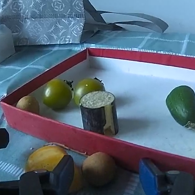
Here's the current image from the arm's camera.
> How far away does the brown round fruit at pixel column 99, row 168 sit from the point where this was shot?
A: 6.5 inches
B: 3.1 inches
A: 6.5 inches
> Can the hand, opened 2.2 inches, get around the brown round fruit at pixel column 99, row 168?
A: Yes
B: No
A: Yes
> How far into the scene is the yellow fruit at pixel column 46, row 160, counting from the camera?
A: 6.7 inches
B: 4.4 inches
A: 6.7 inches
